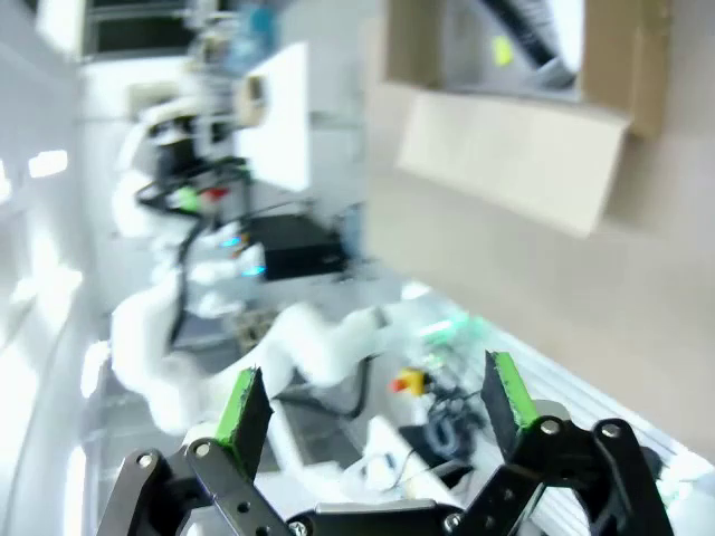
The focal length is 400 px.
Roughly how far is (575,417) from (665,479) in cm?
22.8

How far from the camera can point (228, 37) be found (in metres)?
3.635

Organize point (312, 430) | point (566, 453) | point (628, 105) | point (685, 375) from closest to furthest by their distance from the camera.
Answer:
1. point (566, 453)
2. point (628, 105)
3. point (685, 375)
4. point (312, 430)

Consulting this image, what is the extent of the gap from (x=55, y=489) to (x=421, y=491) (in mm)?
2699

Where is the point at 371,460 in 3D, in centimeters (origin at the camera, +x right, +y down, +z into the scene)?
(4.1, 55.5, 113.8)

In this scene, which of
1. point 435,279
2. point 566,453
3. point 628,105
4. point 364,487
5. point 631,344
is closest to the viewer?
point 566,453

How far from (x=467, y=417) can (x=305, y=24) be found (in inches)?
128.46

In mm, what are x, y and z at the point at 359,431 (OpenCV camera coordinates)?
(10, 1290, 3211)

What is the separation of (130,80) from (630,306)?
5418mm

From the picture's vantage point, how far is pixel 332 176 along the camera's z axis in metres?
2.915

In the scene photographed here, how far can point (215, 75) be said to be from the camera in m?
4.169

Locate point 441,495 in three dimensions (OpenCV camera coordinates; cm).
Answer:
(21.5, 56.1, 92.3)

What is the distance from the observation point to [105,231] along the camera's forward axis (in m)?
4.526

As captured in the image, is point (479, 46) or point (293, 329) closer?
point (479, 46)

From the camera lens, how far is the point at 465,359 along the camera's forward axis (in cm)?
94.2

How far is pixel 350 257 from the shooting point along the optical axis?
2.858 meters

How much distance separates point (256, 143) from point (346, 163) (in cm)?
84.0

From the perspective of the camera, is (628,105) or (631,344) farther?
(631,344)

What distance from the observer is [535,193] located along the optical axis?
429 mm

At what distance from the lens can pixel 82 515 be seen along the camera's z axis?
2133mm

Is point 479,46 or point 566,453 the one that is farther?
point 479,46

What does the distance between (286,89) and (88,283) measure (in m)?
3.963

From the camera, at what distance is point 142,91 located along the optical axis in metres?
4.191
